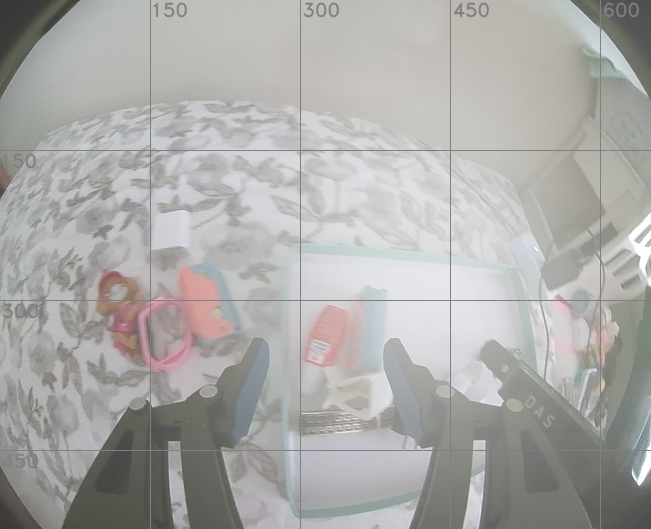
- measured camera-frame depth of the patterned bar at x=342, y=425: 7 in.
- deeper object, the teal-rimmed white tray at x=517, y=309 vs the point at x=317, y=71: The point at x=317, y=71.
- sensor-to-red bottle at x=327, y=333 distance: 8 in.
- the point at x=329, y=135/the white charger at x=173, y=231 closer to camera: The white charger at x=173, y=231.
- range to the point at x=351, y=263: 10 in.
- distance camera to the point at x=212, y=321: 7 in.
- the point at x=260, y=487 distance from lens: 6 in.
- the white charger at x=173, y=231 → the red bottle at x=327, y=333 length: 7 in.
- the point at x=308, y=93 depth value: 14 in.
